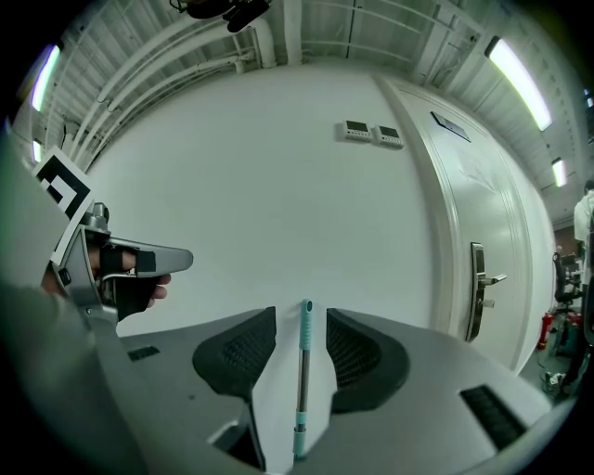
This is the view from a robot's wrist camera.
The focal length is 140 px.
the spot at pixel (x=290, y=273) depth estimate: 29.6 cm
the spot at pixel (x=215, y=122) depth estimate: 42.4 cm
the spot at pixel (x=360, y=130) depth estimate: 36.7 cm
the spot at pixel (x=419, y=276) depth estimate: 28.4 cm
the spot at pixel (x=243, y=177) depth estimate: 35.1 cm
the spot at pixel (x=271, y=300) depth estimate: 28.4 cm
